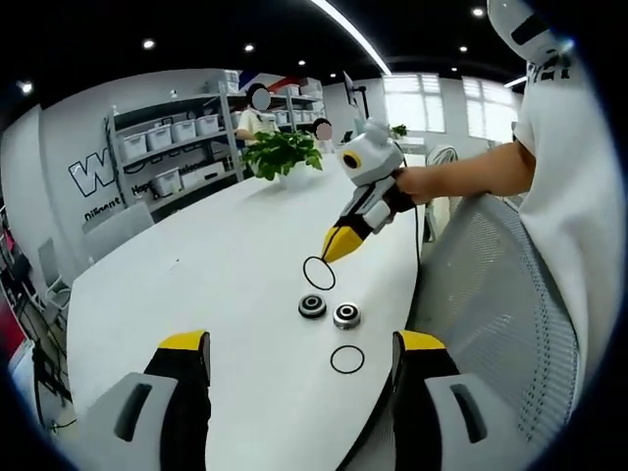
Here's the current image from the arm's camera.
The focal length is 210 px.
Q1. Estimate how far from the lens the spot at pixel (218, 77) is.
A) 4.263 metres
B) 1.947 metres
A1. B)

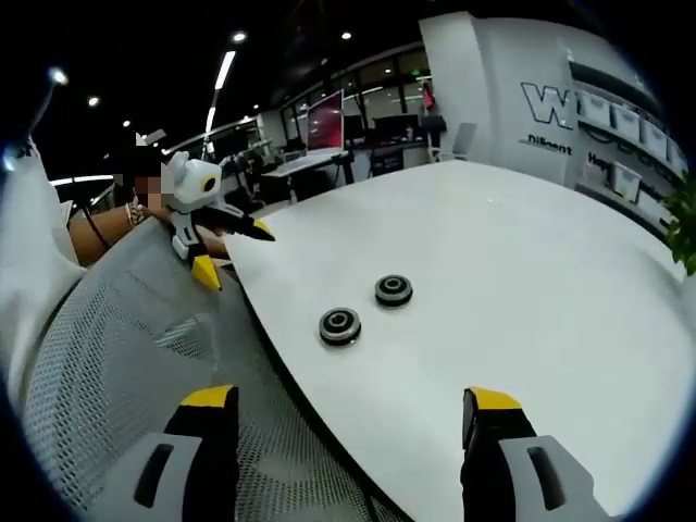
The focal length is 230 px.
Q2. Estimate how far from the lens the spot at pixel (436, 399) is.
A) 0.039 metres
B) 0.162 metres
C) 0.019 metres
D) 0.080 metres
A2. B)

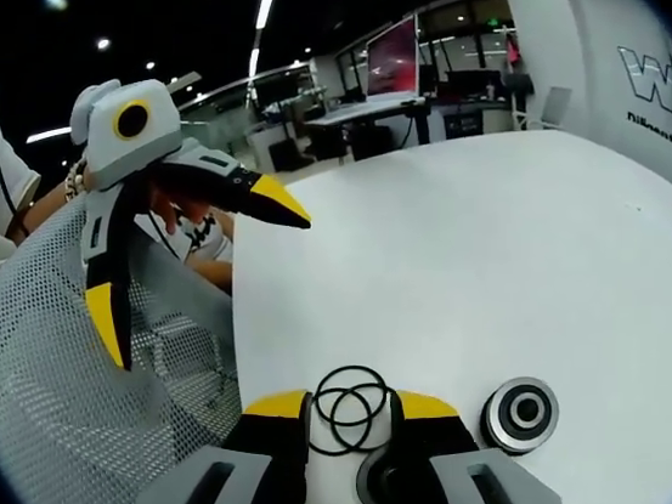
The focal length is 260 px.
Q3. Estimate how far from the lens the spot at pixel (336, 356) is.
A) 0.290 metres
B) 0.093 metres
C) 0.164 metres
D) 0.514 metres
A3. C)

